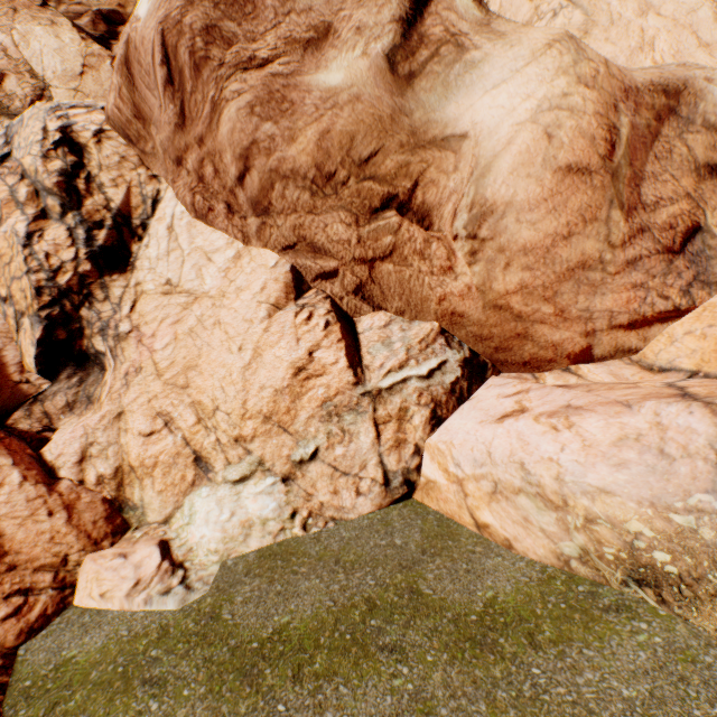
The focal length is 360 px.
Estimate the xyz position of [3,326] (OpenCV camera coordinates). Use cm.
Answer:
(-1001, -90, 1012)

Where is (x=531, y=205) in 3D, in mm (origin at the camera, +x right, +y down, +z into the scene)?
(3621, -3199, 7500)

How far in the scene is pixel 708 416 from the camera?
16.1ft

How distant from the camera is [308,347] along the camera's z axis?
27.8 ft

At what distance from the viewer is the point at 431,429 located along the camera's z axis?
310 inches

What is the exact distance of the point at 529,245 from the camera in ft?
25.4

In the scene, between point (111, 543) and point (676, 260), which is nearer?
point (111, 543)

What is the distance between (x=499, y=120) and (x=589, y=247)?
10.9 ft

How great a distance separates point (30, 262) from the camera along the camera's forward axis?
977cm

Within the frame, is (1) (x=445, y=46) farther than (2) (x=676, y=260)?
Yes

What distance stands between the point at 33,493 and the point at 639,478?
10.5m

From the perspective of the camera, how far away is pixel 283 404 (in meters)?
7.91

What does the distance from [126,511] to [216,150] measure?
9.20 m

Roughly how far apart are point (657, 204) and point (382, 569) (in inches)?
360

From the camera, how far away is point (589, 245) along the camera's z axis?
296 inches

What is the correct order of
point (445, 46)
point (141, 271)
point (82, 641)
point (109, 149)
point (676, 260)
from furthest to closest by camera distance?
1. point (109, 149)
2. point (141, 271)
3. point (445, 46)
4. point (676, 260)
5. point (82, 641)

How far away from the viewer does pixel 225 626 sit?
5.12 metres

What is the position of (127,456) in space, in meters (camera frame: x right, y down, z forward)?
(-5.31, 2.25, 8.23)

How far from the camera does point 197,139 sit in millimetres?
10016

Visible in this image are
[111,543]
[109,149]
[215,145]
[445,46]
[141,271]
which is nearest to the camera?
[111,543]

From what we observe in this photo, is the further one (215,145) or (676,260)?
(215,145)

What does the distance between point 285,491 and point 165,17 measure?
12.5m

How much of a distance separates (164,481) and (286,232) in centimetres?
666
